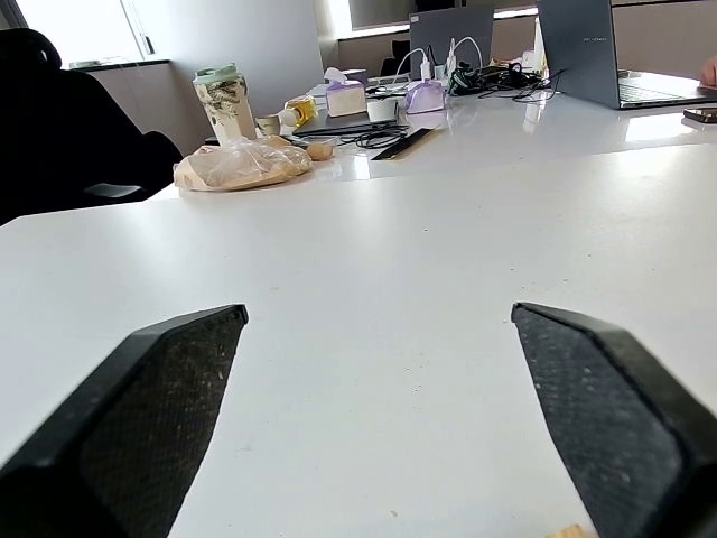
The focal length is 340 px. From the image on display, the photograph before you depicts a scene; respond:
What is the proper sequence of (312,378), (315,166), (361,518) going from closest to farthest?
(361,518) → (312,378) → (315,166)

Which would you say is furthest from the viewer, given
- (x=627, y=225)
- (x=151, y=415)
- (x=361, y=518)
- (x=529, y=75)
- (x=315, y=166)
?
(x=529, y=75)

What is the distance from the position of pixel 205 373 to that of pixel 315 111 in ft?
3.193

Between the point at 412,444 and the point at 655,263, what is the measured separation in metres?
0.235

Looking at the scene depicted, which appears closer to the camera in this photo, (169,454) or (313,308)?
(169,454)

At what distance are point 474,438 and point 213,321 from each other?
136mm

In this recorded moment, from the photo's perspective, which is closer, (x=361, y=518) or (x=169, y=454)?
(x=169, y=454)

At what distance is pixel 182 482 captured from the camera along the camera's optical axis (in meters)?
0.069

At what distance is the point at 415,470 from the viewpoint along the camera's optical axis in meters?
0.154

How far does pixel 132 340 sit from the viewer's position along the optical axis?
66 mm

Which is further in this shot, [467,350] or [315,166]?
[315,166]

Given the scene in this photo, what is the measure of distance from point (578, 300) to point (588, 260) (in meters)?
0.059

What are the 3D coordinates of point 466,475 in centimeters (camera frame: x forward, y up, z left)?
(15.0, -8.1, -4.3)

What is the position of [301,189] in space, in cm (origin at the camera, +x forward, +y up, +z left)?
(51.0, 15.2, 10.0)

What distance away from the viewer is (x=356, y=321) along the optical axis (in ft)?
0.806

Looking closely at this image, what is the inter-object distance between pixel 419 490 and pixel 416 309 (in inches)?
4.93

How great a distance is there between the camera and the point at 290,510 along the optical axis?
145mm

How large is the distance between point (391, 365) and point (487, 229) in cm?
19.5

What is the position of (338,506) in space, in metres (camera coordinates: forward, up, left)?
(0.145, -0.091, 0.013)

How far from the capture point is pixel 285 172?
1.732ft

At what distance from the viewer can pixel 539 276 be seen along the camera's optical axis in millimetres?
261

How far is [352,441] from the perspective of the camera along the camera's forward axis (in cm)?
16.9

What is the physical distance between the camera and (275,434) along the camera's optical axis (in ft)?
0.576
